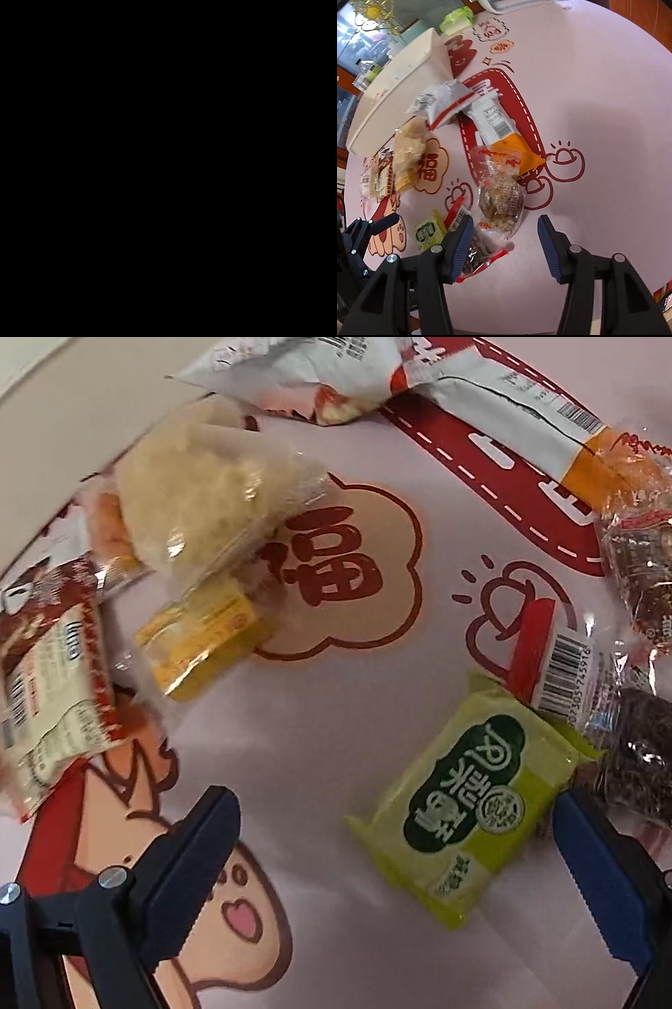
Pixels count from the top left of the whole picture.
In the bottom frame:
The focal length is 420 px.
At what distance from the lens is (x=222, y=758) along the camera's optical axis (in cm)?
13.8

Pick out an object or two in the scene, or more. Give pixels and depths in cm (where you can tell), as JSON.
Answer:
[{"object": "yellow pack", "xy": [204, 640], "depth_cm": 13.0}, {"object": "white bag", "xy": [313, 353], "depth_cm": 13.2}, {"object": "dark snack", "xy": [653, 762], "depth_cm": 9.9}, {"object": "long white-and-orange pack", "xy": [538, 415], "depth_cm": 13.3}, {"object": "white bin", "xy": [54, 388]}, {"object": "green pack", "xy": [476, 796], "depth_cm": 10.7}]

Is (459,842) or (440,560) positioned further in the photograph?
(440,560)

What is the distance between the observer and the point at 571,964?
10.1cm

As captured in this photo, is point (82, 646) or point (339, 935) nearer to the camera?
point (339, 935)

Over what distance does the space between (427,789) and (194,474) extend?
0.420 ft

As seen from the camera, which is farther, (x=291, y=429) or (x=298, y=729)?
(x=291, y=429)

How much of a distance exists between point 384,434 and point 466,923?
0.195 meters

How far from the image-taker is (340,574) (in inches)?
5.85

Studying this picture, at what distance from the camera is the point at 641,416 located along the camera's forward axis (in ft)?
0.498

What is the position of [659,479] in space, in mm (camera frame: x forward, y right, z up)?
(106, 114, 72)

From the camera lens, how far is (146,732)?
0.145m

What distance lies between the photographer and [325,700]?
138mm

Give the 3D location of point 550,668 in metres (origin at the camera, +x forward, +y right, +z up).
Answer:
(0.128, 0.072, 0.001)

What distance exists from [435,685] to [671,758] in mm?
83

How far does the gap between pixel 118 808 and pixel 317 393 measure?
18.6 cm

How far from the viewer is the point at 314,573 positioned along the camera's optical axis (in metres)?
0.150

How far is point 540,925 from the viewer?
10.8 cm
